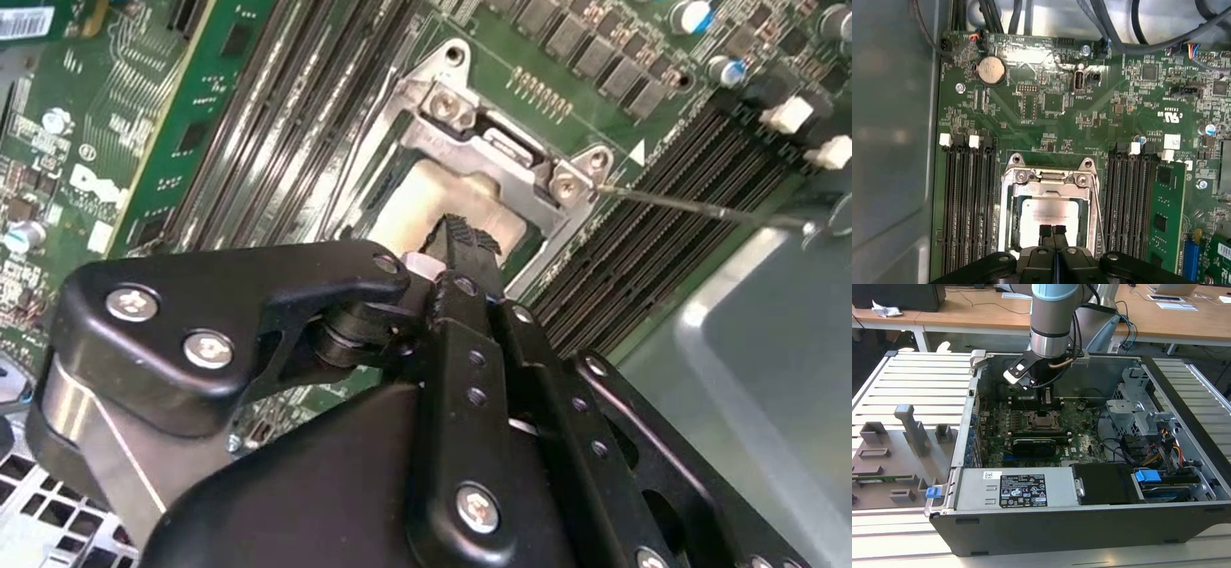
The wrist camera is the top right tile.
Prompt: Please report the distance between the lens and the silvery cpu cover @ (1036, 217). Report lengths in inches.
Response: Its depth is about 6.9 in.

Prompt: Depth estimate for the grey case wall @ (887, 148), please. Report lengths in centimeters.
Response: That's 12.5 cm.

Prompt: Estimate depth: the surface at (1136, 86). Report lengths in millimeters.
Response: Depth: 184 mm.

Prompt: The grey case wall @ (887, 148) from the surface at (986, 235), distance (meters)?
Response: I'd say 0.097 m.

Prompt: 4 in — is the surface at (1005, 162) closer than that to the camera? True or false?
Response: False

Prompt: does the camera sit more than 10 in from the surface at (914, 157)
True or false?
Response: False

